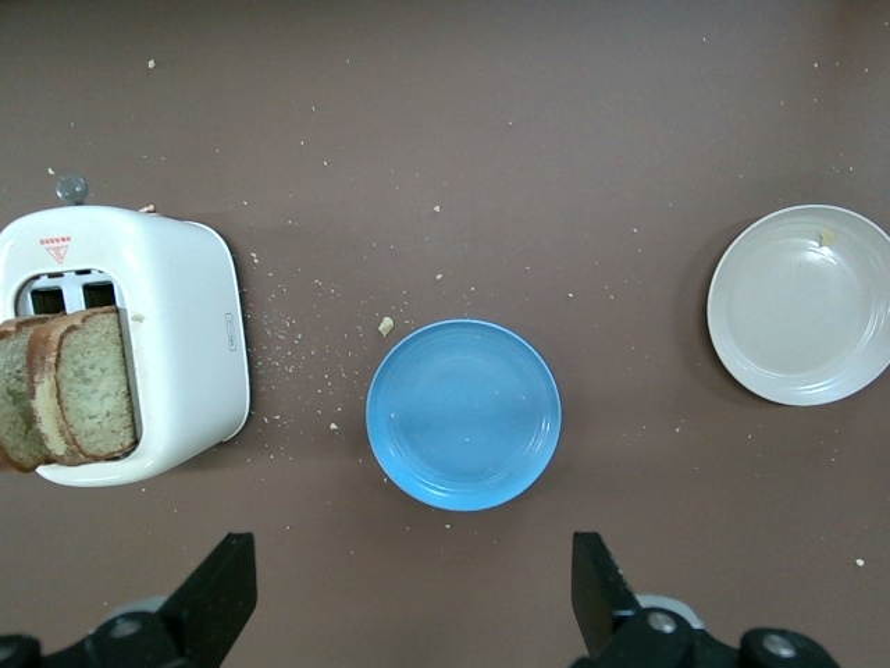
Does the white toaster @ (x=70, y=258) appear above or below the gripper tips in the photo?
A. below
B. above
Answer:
B. above
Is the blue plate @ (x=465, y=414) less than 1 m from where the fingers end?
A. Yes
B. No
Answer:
A. Yes
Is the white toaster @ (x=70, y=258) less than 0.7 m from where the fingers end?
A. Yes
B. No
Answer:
A. Yes
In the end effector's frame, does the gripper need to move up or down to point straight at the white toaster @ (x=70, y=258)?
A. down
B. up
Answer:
B. up
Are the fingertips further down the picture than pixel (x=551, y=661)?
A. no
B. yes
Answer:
A. no
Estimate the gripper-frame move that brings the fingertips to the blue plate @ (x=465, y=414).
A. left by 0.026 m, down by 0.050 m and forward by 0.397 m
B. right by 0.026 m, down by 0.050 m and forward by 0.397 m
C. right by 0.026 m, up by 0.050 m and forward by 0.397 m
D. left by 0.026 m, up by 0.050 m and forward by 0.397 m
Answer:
B. right by 0.026 m, down by 0.050 m and forward by 0.397 m
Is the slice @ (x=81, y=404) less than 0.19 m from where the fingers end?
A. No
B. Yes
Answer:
A. No
